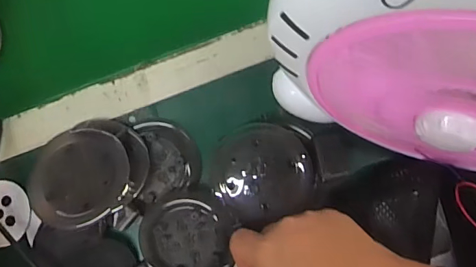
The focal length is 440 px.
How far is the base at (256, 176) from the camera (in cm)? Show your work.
Endpoints: (259, 122), (259, 230)
Actual size ≈ 9.8 cm
Apparent size = 230 - 122 = 108 px
Distance = focal length × actual size / apparent size = 440 × 9.8 / 108 = 39.9 cm
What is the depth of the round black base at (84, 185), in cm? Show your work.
Endpoints: (29, 178), (129, 178)
Actual size ≈ 8.7 cm
Apparent size = 129 - 29 = 100 px
Distance = focal length × actual size / apparent size = 440 × 8.7 / 100 = 38.3 cm
